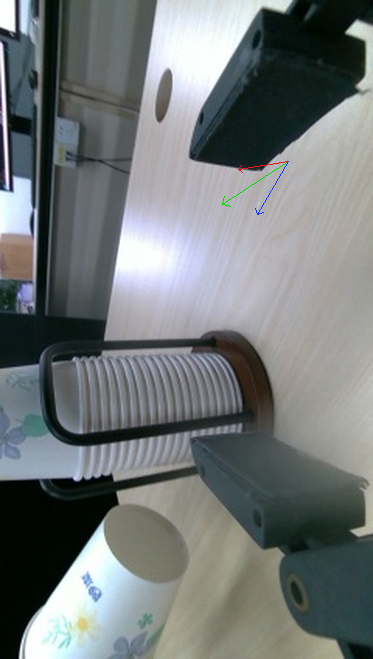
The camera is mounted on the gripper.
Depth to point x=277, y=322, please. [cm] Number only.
20.2
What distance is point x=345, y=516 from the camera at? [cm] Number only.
6.6
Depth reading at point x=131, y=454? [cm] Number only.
18.7
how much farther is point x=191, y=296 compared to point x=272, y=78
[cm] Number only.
23.7
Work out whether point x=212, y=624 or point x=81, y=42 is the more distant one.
point x=81, y=42
